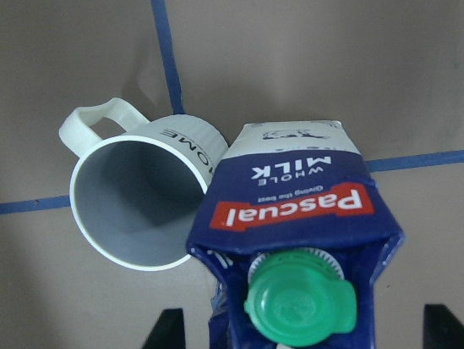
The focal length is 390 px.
[request] Is `depth(the cup at (x=139, y=183)) - depth(the green cap at (x=299, y=301))` negative or positive?
[reply] Positive.
[request] Considering only the green cap at (x=299, y=301) and the cup at (x=139, y=183), is the green cap at (x=299, y=301) in the background or the foreground?
[reply] The foreground.
[request] If the arm must stay on the far side of the cup at (x=139, y=183) from the green cap at (x=299, y=301), which side of the cup at (x=139, y=183) should it be on, left or right?
[reply] Left.
[request] If a marble started at the cup at (x=139, y=183) and rolled straight toward the left edge of the photo, would it cross the photo's centre line?
[reply] No.
